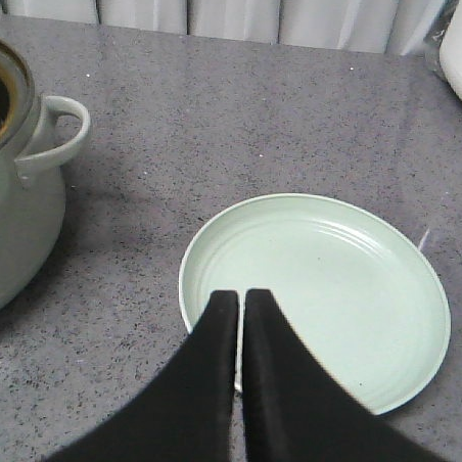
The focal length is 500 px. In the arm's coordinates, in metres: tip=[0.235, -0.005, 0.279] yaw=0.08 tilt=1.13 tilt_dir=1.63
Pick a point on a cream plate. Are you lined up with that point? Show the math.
Cream plate: pixel (356, 288)
Going straight down, the gripper lands: below the image
Error right in the image ~ 0.107 m
Error up in the image ~ 0.165 m
Image right, in the arm's axes = (cos(yaw), sin(yaw)) = (cos(0.08), sin(0.08)) = (0.997, 0.080)
Image up, in the arm's axes = (-sin(yaw), cos(yaw)) = (-0.080, 0.997)
Move = error right * image right + error up * image up = 0.107 * (0.997, 0.080) + 0.165 * (-0.080, 0.997) = (0.093, 0.173) m
Target = tip + move = (0.235, -0.005) + (0.093, 0.173) = (0.328, 0.168) m
Distance to move = sqrt(0.093**2 + 0.173**2) = 0.196 m
Lined up (within 0.02 m)? 0.196 >= 0.02, so no
